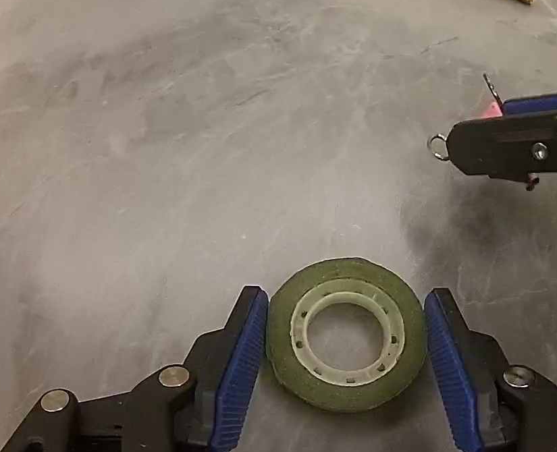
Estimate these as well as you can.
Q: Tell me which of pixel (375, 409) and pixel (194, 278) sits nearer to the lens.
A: pixel (375, 409)
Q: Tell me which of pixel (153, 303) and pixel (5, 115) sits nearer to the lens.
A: pixel (153, 303)
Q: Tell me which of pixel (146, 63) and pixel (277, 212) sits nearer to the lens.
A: pixel (277, 212)
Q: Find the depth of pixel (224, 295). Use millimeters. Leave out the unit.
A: 137
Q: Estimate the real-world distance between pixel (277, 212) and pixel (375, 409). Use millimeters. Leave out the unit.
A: 77
